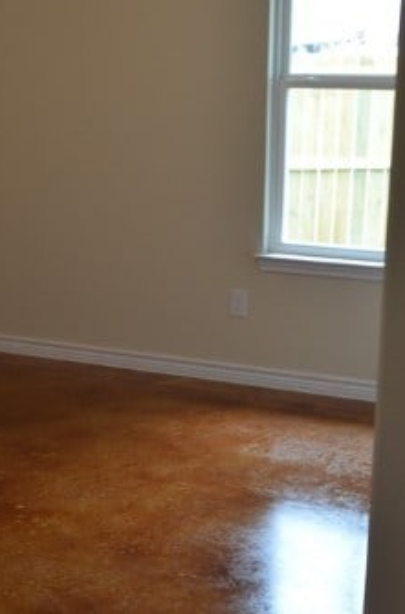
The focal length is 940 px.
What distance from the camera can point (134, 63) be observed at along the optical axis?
186 inches

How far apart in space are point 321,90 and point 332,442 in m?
1.63

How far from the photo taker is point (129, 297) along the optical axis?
4971 mm

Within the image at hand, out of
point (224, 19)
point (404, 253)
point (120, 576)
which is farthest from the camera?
point (224, 19)

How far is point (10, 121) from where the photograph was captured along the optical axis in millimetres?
5042

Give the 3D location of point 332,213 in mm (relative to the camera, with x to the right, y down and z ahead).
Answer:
(618, -437, 4548)

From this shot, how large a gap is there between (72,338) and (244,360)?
1.00m

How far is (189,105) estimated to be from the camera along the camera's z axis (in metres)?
4.65

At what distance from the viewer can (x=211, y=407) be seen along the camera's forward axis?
174 inches

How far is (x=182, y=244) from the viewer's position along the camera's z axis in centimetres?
480

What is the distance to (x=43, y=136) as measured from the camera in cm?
499

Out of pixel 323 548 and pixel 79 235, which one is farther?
pixel 79 235

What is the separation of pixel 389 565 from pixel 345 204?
8.38ft

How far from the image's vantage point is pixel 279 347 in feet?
15.4

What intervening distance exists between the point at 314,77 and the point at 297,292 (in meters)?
0.99

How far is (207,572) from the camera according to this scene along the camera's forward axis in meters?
2.82

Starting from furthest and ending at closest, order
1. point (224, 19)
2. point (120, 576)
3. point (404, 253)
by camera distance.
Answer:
point (224, 19) → point (120, 576) → point (404, 253)

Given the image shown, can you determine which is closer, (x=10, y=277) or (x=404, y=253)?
(x=404, y=253)

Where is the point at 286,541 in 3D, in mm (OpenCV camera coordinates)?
(277, 772, 3046)

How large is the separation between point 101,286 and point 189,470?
164 cm

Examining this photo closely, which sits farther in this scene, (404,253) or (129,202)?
(129,202)

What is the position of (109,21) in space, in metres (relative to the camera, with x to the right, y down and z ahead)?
(-0.46, -1.38, 4.73)

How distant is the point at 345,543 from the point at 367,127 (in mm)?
2114
